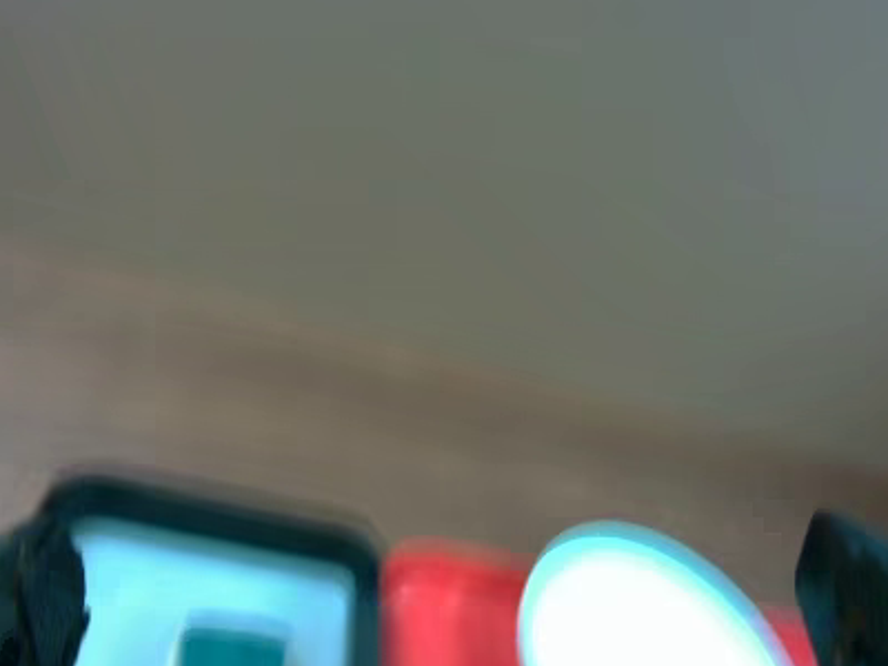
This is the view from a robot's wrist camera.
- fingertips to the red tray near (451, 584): 39.7 cm.
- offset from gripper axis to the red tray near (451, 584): 0.7 cm right, 29.7 cm down.
